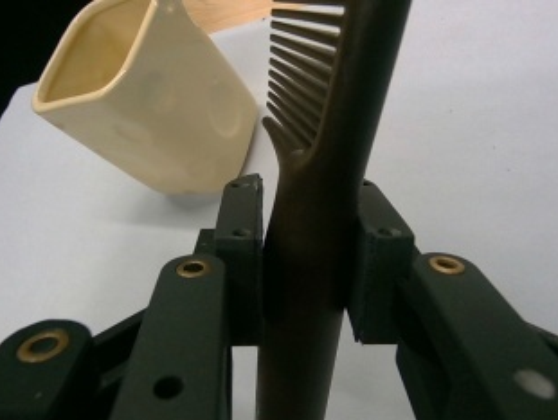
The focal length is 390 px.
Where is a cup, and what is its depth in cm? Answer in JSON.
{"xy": [141, 92], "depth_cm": 19.1}
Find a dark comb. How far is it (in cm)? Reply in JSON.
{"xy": [335, 40], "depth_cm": 7.1}
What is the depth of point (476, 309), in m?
0.062
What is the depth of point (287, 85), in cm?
9.1
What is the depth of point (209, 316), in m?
0.062
